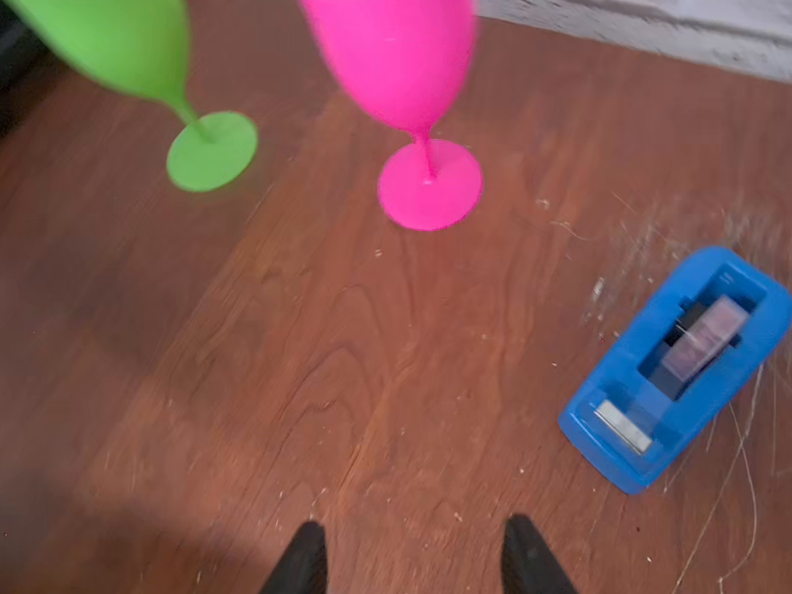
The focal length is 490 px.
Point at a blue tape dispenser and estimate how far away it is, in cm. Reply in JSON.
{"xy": [711, 327], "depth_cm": 22.1}
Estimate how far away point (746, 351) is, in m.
0.22
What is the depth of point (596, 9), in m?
0.40
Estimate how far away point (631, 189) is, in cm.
32.3
